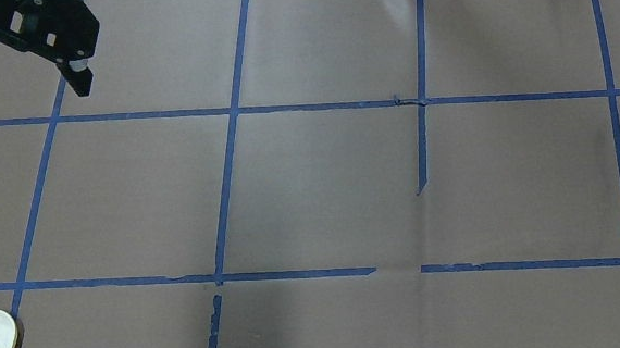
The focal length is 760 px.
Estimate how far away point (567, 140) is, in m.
0.945
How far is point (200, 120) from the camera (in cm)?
99.3
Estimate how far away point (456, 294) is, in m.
0.869
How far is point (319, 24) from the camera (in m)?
1.047
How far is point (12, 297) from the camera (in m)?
0.898
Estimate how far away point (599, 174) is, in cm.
92.6
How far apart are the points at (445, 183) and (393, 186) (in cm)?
6.4
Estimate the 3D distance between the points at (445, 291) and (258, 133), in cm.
33.0
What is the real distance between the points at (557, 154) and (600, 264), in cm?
15.9
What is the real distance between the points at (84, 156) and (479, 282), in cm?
53.8
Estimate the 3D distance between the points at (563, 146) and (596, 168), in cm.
4.9
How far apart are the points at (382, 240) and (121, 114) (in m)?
0.397
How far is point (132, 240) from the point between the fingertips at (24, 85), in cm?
37.6
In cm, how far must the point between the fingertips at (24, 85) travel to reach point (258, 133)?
42.8
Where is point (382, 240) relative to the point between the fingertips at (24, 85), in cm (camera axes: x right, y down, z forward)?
25.3, 9.7, 34.2
